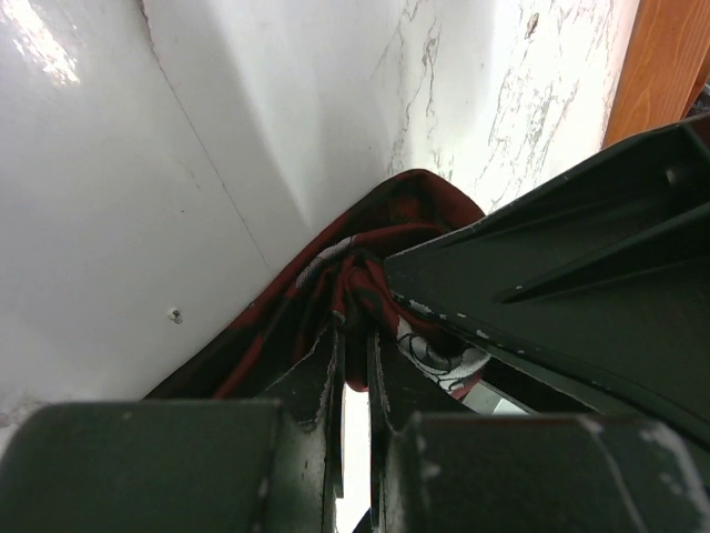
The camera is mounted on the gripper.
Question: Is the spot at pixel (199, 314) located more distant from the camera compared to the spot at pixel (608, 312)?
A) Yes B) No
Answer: A

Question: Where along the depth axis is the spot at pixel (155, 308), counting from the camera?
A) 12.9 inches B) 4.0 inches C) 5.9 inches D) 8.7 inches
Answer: B

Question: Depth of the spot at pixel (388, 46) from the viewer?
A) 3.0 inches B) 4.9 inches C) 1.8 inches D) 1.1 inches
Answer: B

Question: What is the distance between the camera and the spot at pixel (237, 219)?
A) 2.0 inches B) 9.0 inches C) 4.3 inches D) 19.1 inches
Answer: C

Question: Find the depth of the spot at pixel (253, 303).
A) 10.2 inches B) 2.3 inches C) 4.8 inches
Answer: C

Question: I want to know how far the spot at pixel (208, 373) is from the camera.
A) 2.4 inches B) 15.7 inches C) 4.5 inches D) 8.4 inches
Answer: C

